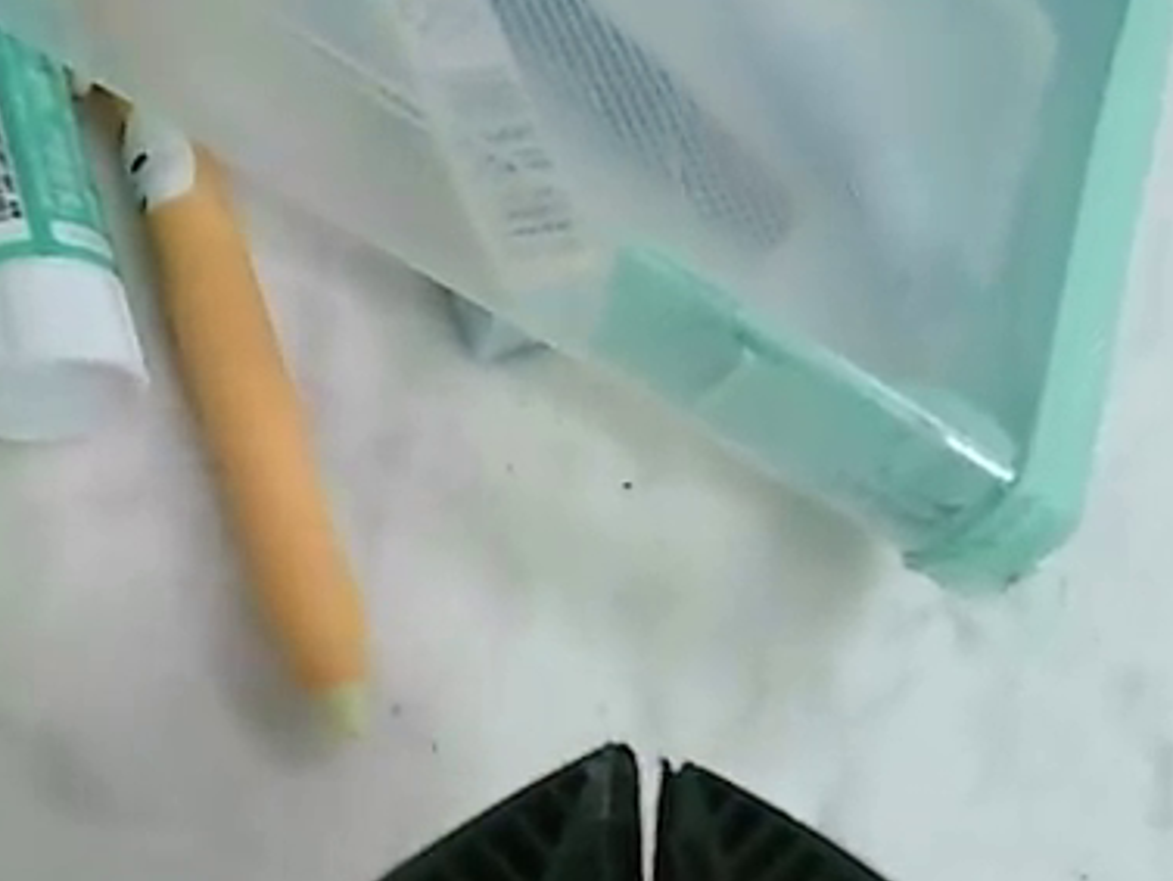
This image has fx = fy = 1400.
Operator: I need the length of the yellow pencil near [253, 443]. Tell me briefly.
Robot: 7.6 centimeters.
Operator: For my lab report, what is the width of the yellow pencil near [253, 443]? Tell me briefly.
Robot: Probably around 1.2 centimeters.
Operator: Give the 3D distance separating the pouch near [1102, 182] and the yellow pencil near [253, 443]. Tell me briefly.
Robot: Close to 11.3 centimeters.
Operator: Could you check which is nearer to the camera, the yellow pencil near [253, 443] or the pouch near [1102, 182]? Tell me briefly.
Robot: The yellow pencil is in front.
